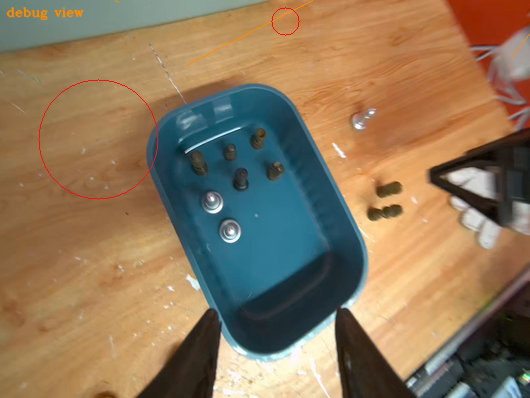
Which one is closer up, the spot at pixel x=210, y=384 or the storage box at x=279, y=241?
Closer: the spot at pixel x=210, y=384
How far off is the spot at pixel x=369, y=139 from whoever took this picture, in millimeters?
Depth: 342 millimeters.
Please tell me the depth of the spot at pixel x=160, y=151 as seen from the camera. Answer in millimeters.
231 millimeters.
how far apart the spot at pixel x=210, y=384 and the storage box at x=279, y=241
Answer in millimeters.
My estimate is 204 millimeters.
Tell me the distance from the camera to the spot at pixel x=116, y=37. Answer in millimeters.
289 millimeters or so.
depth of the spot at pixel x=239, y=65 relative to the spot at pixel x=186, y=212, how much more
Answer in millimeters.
Something like 54 millimeters.
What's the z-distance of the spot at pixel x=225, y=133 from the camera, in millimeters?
Somewhere near 294 millimeters.
